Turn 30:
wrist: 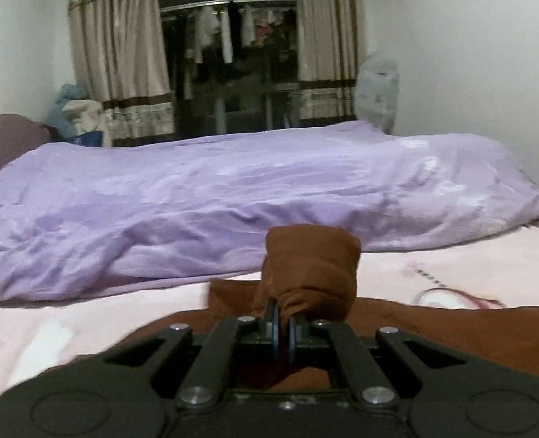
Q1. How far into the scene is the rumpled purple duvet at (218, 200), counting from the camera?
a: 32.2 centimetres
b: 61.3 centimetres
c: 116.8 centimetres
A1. b: 61.3 centimetres

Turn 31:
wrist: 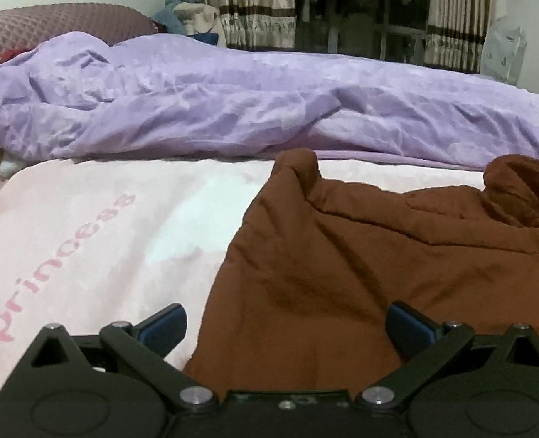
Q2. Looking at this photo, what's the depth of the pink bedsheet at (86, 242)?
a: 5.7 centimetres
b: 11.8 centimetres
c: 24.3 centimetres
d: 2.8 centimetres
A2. c: 24.3 centimetres

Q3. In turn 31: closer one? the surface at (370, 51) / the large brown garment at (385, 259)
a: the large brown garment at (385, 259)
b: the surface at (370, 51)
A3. a: the large brown garment at (385, 259)

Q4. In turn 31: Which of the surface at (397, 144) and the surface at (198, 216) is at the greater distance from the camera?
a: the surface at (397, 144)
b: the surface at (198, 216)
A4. a: the surface at (397, 144)

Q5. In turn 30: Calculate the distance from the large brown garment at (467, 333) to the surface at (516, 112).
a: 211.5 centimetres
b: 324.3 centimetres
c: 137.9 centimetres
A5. c: 137.9 centimetres

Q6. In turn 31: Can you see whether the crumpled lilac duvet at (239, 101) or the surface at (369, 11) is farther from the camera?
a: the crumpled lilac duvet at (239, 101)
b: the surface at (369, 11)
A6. b: the surface at (369, 11)

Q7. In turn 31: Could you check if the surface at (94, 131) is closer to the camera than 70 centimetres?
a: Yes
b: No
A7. a: Yes

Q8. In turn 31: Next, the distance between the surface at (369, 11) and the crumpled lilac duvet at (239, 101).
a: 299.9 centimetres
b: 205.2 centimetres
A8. a: 299.9 centimetres

